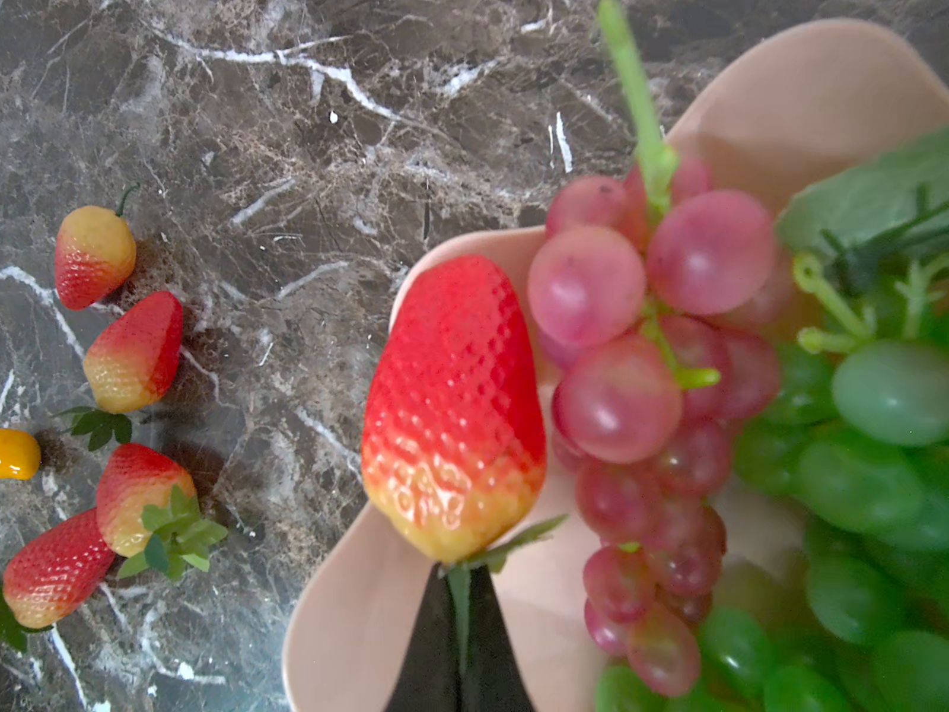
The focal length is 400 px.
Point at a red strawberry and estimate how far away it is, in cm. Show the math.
Pixel: (454, 438)
Endpoints: (424, 272), (470, 555)
Apparent size = √((470 - 424)² + (555 - 272)²) = 287 px
True size ≈ 5.5 cm
Depth = focal length · true size / apparent size = 400 · 5.5 / 287 = 7.7 cm
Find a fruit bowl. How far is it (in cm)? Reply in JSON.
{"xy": [834, 90], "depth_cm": 8.5}
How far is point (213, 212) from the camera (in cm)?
22.5
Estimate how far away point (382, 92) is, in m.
0.200
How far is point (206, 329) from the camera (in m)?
0.215
